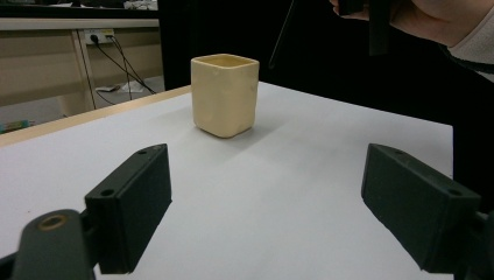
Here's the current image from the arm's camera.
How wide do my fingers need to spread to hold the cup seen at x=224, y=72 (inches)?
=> about 3.8 inches
